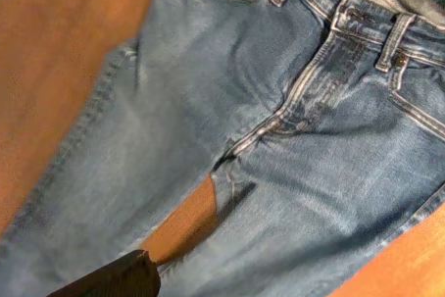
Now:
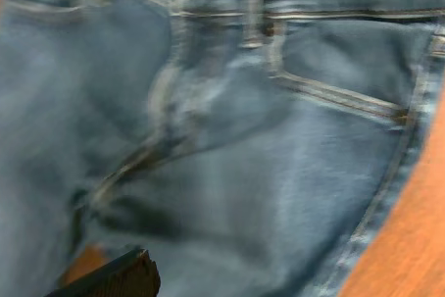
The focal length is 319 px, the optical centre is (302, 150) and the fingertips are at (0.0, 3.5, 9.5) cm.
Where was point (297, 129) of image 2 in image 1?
[398, 137]
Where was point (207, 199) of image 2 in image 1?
[317, 166]
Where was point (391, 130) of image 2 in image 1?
out of view
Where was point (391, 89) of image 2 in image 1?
out of view
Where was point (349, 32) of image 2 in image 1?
out of view
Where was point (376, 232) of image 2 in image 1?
[428, 215]
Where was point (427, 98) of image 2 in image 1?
out of view
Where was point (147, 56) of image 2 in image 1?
[298, 51]
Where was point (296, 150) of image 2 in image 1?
[392, 150]
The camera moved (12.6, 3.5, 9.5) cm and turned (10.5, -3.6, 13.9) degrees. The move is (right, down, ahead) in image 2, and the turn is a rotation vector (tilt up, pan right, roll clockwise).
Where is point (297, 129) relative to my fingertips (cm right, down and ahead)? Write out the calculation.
In image 1: (398, 137)
Lens distortion: small
With the camera's turn undone = (398, 137) rotated by (-10.5, 3.6, -13.9) degrees = (421, 170)
Disparity in x = 421 − 297 = 124 px
Pixels from centre = 421 − 302 = 119 px
Depth = (focal length × move right − pixels from centre × move ahead) / disparity = (319 × 12.6 − 119 × 9.5) / 124 = (4019.4 − 1130.5) / 124 = 2888.9 / 124 = 23.3 cm
Right of the camera = (x − centre x) × depth / focal length = (297 − 302) × 23.3 / 319 = -0.4 cm
Down from the camera = (y − centre y) × depth / focal length = (129 − 150) × 23.3 / 319 = -1.5 cm
From the fingertips = (right, down, depth) − fingertips = (-0.4, -1.5, 23.3) − (0.0, 3.5, 9.5) = (-0.4, -5.0, 13.8) cm
Between the fingers? no
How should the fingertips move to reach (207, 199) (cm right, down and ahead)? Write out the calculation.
In image 1: (317, 166)
Lens distortion: small
With the camera's turn undone = (317, 166) rotated by (-10.5, 3.6, -13.9) degrees = (348, 219)
Disparity in x = 348 − 207 = 141 px
Pixels from centre = 348 − 302 = 46 px
Depth = (focal length × move right − pixels from centre × move ahead) / disparity = (319 × 12.6 − 46 × 9.5) / 141 = (4019.4 − 437) / 141 = 3582.4 / 141 = 25.4 cm
Right of the camera = (x − centre x) × depth / focal length = (207 − 302) × 25.4 / 319 = -7.6 cm
Down from the camera = (y − centre y) × depth / focal length = (199 − 150) × 25.4 / 319 = 3.9 cm
From the fingertips = (right, down, depth) − fingertips = (-7.6, 3.9, 25.4) − (0.0, 3.5, 9.5) = (-7.6, 0.4, 15.9) cm
Between the fingers? no
